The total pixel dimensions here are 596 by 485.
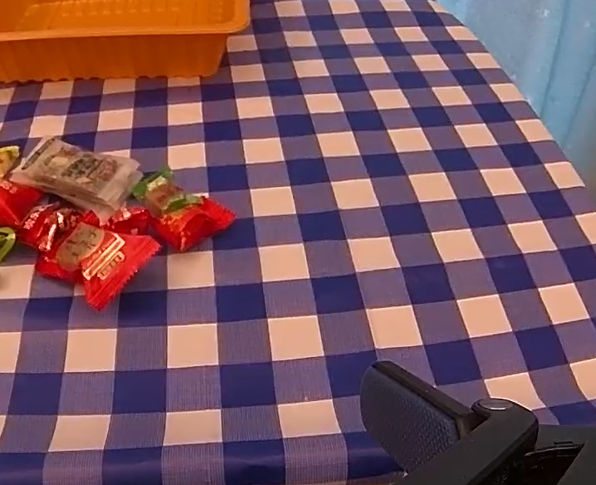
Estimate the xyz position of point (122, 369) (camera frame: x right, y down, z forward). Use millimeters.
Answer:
(-93, 69, 321)

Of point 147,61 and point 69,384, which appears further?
point 147,61

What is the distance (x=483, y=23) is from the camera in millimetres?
1054

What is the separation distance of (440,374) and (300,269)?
10.6 centimetres

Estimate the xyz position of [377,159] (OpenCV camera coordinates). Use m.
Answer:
(0.059, -0.059, 0.454)

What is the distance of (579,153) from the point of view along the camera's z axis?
1294 millimetres

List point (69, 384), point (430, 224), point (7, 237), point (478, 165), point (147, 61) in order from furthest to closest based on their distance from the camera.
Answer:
point (147, 61) > point (478, 165) > point (430, 224) > point (7, 237) > point (69, 384)

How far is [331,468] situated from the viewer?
0.279 meters

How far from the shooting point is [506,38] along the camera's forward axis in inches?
41.50

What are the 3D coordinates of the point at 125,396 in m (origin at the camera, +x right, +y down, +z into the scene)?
(-0.087, 0.081, 0.310)

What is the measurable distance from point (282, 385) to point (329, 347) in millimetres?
35

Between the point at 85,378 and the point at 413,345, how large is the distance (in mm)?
180

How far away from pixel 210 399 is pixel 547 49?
3.232 ft

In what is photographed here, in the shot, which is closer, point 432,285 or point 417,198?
point 432,285

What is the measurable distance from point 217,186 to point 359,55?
218 mm

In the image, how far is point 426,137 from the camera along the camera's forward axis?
0.476 m

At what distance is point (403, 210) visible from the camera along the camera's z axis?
0.418 m

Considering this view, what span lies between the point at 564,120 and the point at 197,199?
3.401 ft

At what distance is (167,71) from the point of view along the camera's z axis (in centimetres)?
51.4

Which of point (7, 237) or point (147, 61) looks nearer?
point (7, 237)

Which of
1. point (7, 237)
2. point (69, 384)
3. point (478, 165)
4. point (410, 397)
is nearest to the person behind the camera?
point (410, 397)

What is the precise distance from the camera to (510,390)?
32.3cm

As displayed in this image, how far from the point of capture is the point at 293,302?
36.0 cm
